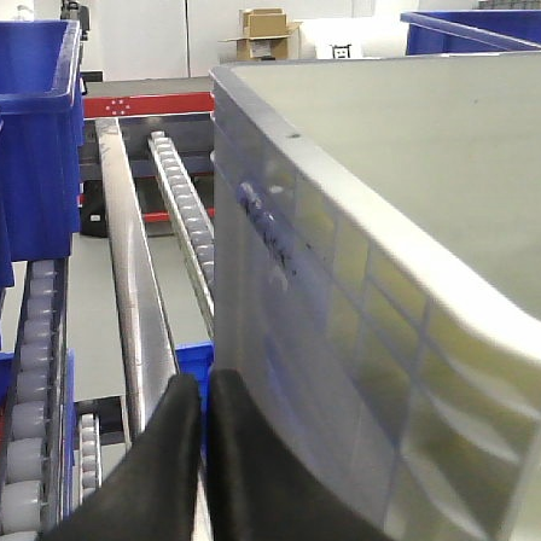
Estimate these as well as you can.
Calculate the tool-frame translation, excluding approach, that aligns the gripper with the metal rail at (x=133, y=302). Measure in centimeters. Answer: The gripper should go 5.3 cm left and 14.6 cm down.
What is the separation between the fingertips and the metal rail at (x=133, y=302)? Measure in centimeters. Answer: Close to 39.2 cm.
